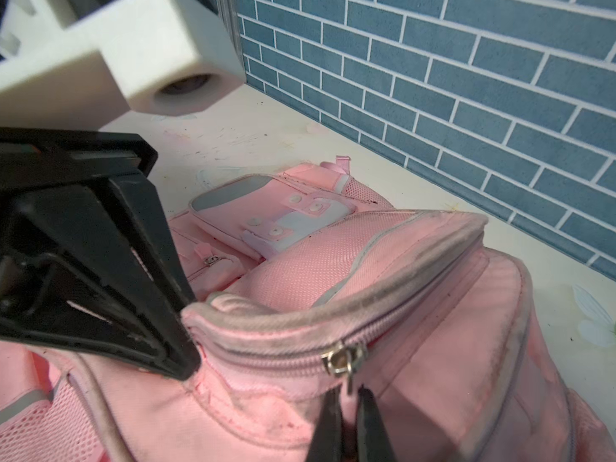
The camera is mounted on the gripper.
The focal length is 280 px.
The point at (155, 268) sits 12.0 cm from the camera.
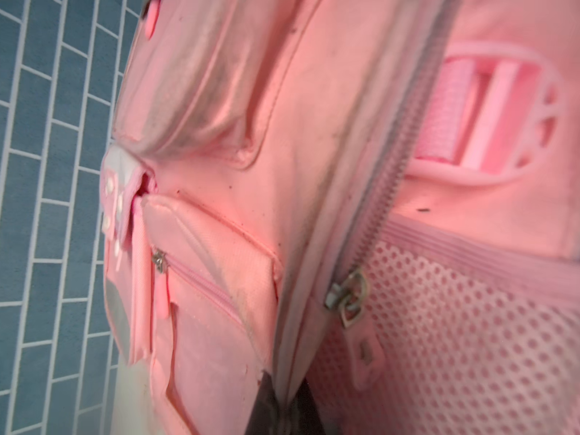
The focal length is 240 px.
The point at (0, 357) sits 32.3 cm from the camera.
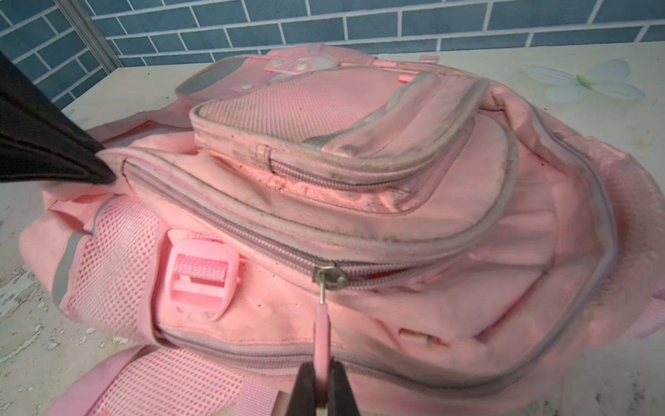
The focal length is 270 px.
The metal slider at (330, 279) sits 12.7 cm from the camera.
